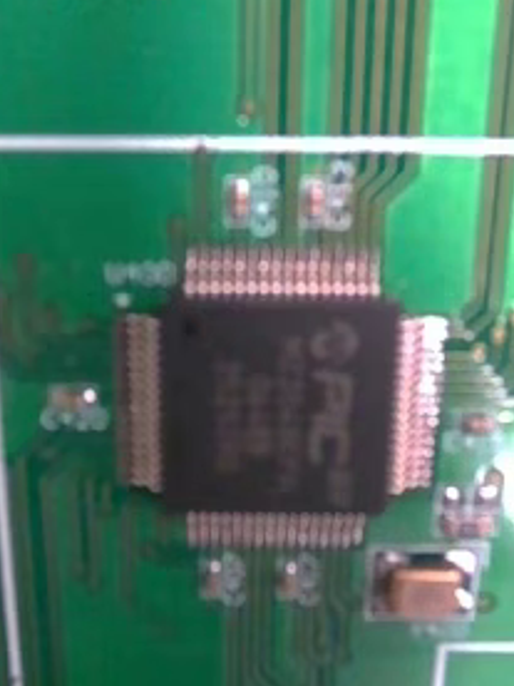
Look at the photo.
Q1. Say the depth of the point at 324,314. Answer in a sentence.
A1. It's roughly 1.6 in from the lens.

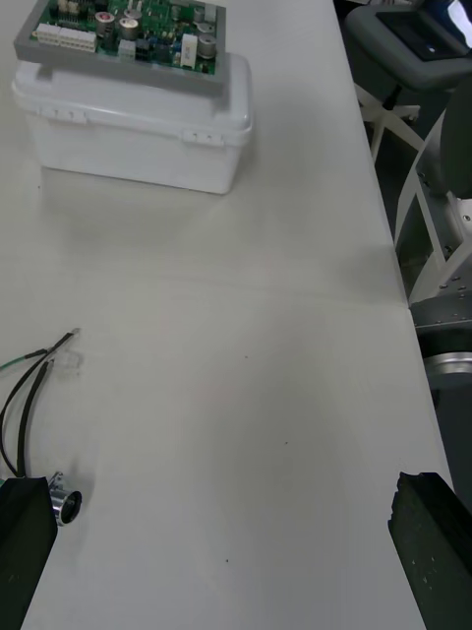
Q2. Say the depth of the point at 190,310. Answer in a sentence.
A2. It's roughly 16.2 in from the lens.

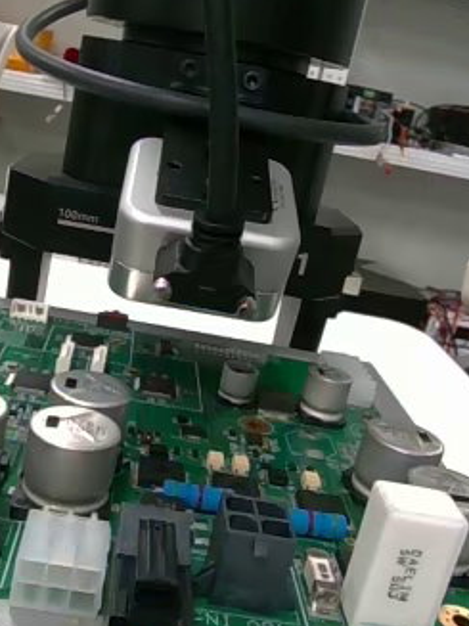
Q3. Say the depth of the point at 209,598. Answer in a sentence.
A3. It's roughly 4.9 in from the lens.

